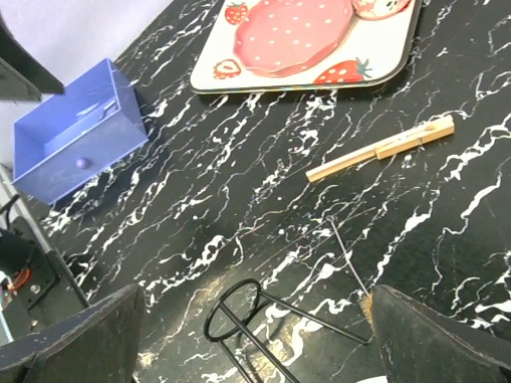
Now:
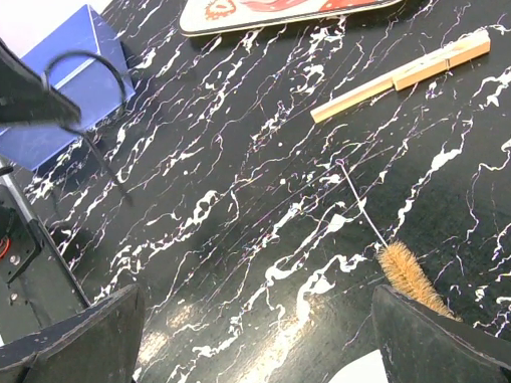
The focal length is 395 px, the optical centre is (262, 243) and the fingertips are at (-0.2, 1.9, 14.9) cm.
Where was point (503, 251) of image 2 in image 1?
[460, 302]
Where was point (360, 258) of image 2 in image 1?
[346, 303]
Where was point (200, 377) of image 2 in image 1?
out of view
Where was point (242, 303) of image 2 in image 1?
[245, 336]
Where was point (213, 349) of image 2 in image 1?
[220, 376]
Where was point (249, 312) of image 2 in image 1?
[251, 345]
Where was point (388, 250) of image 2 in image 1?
[368, 297]
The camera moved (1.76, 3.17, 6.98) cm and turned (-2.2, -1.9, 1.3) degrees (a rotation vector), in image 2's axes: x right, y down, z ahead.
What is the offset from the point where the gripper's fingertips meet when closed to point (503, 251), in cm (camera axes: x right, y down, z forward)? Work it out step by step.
Match in image 1: (460, 302)
Lens distortion: small
Without the rotation = (460, 302) rotated by (2.2, 1.9, -1.3) degrees = (477, 283)
Shift in y = 283 - 251 = 32 px
Pixels from centre = 283 - 243 = 40 px
Depth = (focal length * move down - pixels from centre * move ahead) / shift = (395 * 3.17 - 40 * 6.98) / 32 = (1252.15 - 279.2) / 32 = 972.95 / 32 = 30.4 cm
Right of the camera ≈ 18.9 cm
Down from the camera ≈ 0.6 cm
Offset = (right, down, depth) - fingertips = (18.9, 0.6, 30.4) - (-0.2, 1.9, 14.9) = (19.1, -1.3, 15.5) cm
Between the fingers? no
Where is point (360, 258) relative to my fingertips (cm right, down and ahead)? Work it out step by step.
Match in image 1: (346, 303)
Lens distortion: small
Without the rotation = (346, 303) rotated by (2.2, 1.9, -1.3) degrees = (361, 286)
Shift in y = 286 - 258 = 28 px
Pixels from centre = 286 - 243 = 43 px
Depth = (focal length * move down - pixels from centre * move ahead) / shift = (395 * 3.17 - 43 * 6.98) / 28 = (1252.15 - 300.14) / 28 = 952.01 / 28 = 34.0 cm
Right of the camera = (x - centre x) * depth / focal length = (360 - 262) * 34.0 / 395 = 8.4 cm
Down from the camera = (y - centre y) * depth / focal length = (258 - 243) * 34.0 / 395 = 1.3 cm
Offset = (right, down, depth) - fingertips = (8.4, 1.3, 34.0) - (-0.2, 1.9, 14.9) = (8.6, -0.6, 19.1) cm
Between the fingers? no
